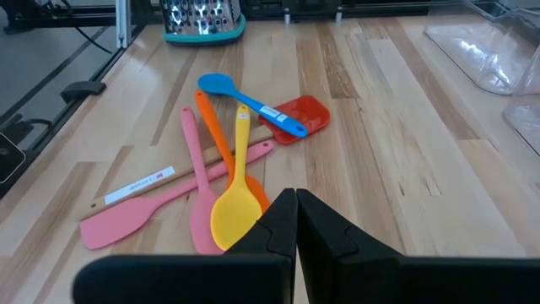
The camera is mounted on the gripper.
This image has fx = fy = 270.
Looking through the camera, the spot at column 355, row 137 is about 0.33 m away.
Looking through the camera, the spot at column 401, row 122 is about 0.34 m away.
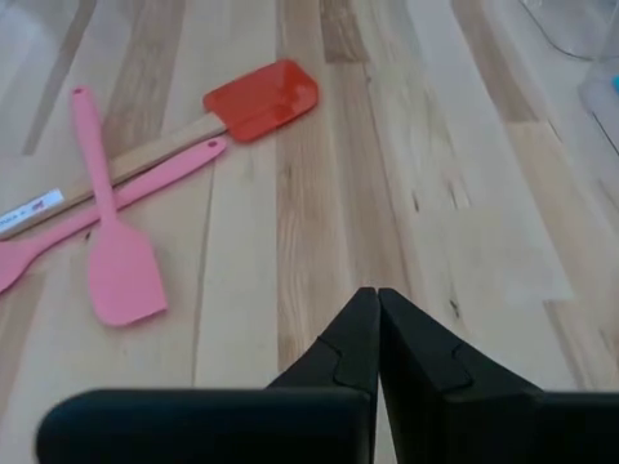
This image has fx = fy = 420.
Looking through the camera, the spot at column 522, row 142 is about 0.31 m away.
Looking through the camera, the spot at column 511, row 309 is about 0.23 m away.
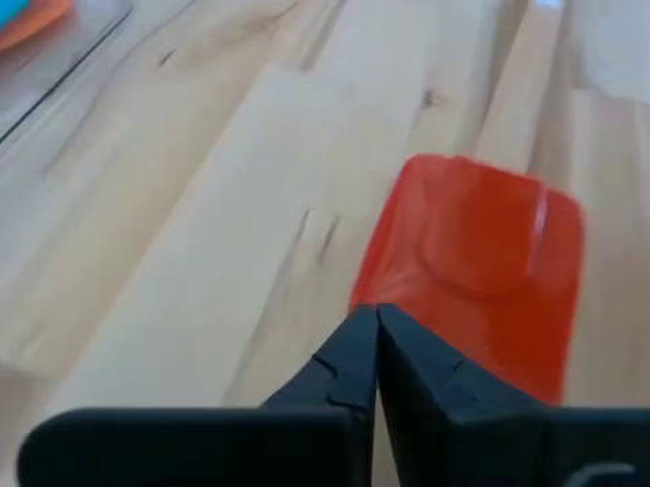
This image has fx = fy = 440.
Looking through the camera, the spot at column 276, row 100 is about 0.18 m away.
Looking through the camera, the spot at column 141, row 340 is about 0.13 m away.
